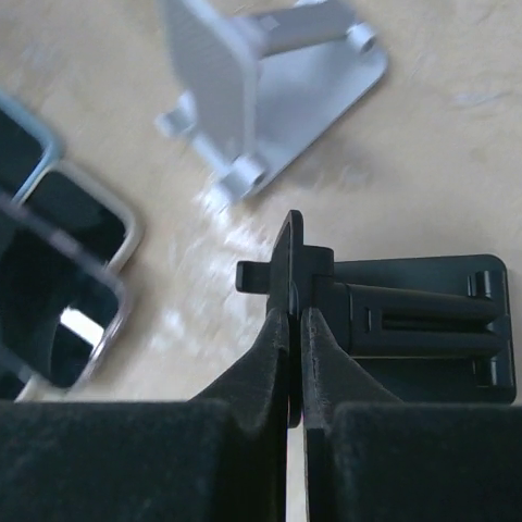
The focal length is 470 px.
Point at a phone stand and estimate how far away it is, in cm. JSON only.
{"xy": [415, 312], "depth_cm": 17.3}
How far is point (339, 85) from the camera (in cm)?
26.0
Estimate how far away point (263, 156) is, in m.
0.261
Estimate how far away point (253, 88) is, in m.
0.180
